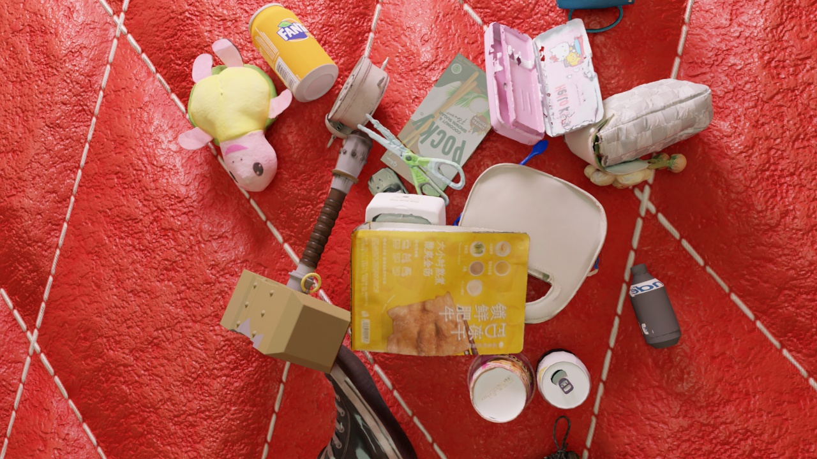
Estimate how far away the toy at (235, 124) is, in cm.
89.8
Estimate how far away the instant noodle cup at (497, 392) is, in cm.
77.5
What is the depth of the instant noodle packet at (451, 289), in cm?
76.0
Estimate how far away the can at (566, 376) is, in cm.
75.1
